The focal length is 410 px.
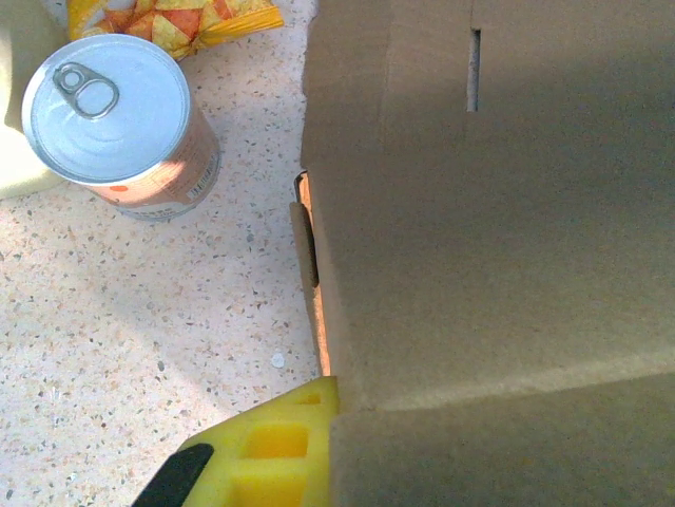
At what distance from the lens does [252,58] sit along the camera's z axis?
0.262 metres

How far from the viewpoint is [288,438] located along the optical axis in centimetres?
7.1

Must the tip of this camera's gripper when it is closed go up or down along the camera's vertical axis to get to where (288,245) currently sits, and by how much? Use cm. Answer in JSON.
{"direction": "up", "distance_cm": 3.9}

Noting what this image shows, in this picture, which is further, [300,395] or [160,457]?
[160,457]

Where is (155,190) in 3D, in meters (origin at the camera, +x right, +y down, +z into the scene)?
(-0.089, -0.030, 0.200)

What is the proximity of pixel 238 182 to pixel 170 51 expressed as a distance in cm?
8.3

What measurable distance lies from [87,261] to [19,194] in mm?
57

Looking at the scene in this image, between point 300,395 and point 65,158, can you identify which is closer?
point 300,395

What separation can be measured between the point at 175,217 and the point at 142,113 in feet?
0.224

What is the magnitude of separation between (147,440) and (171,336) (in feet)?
0.181

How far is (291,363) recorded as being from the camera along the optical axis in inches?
8.89

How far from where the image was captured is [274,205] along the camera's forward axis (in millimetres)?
244

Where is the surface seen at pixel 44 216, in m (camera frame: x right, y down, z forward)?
(-0.171, -0.022, 0.238)

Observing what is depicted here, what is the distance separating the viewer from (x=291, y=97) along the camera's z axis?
25.8 centimetres

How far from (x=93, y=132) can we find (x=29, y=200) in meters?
0.093

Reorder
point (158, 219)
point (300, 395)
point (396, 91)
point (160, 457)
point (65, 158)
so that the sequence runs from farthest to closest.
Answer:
1. point (396, 91)
2. point (158, 219)
3. point (160, 457)
4. point (65, 158)
5. point (300, 395)

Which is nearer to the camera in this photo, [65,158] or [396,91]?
[65,158]

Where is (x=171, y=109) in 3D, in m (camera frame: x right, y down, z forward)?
(-0.076, -0.066, 0.187)

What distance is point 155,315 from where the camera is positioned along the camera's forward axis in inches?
9.00

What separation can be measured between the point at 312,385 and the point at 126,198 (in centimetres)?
15.8

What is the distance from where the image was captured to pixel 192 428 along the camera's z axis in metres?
0.217

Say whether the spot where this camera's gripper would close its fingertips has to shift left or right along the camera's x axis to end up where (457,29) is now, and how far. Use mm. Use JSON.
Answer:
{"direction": "right", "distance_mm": 79}

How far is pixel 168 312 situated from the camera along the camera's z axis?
0.229 meters

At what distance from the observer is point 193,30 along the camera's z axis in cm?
23.2

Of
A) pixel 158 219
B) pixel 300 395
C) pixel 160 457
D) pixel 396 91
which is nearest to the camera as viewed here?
pixel 300 395

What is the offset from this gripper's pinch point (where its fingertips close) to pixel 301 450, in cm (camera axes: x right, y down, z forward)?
(-0.8, 0.0, -2.2)

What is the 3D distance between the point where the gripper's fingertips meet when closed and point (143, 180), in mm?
145
